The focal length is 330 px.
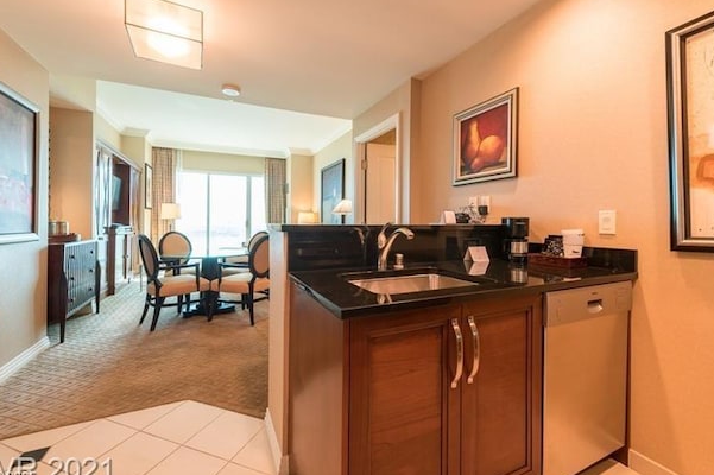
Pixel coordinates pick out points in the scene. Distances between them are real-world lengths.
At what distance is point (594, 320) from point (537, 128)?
1.09 metres

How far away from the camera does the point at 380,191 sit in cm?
391

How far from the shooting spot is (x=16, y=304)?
236 centimetres

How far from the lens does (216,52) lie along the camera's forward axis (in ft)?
7.80

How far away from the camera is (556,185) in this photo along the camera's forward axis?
1.80m

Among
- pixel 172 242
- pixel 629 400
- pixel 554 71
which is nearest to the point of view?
pixel 629 400

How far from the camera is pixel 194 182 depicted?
23.0 feet

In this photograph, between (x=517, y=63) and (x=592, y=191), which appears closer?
(x=592, y=191)

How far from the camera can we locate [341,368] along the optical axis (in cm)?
89

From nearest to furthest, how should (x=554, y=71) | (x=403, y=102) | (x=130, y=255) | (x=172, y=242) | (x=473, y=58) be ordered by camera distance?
1. (x=554, y=71)
2. (x=473, y=58)
3. (x=403, y=102)
4. (x=172, y=242)
5. (x=130, y=255)

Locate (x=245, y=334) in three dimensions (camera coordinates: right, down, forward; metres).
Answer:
(-1.10, 0.95, 3.18)

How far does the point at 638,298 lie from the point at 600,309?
240 millimetres

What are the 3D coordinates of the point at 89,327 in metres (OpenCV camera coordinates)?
(-2.70, 0.91, 3.23)

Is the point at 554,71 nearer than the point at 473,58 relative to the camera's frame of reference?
Yes

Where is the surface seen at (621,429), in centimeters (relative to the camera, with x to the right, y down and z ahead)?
(121, 88, 150)

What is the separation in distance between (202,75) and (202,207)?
4948mm

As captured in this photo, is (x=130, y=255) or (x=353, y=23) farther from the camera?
(x=130, y=255)

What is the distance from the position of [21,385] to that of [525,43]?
387 cm

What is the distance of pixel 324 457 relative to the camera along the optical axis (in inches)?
39.3

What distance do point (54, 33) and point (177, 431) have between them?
265 cm

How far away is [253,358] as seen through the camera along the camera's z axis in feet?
8.62

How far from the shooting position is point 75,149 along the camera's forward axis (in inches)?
146

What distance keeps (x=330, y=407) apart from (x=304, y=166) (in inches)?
266
